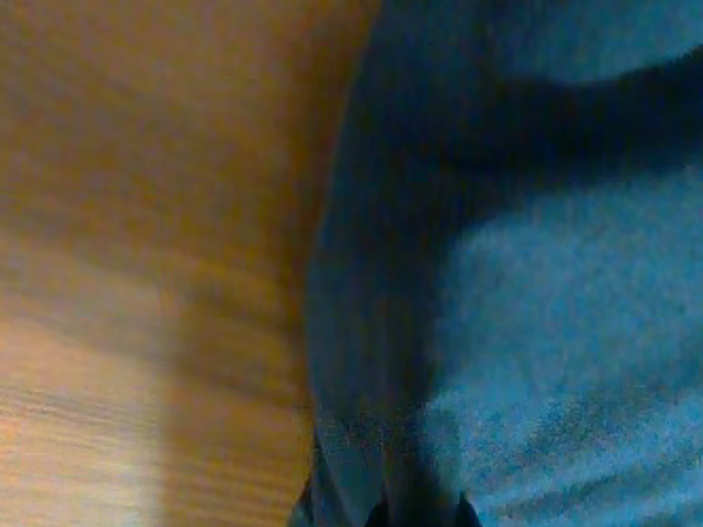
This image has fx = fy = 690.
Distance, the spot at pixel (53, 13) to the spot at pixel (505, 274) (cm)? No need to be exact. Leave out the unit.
8

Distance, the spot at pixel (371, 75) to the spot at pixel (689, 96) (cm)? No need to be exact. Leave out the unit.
6

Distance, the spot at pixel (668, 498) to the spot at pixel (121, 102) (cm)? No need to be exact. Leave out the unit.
15

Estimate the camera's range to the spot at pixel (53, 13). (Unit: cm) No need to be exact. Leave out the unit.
9

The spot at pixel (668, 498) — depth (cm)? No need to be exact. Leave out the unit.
16

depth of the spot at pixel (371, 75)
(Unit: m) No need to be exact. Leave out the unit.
0.10

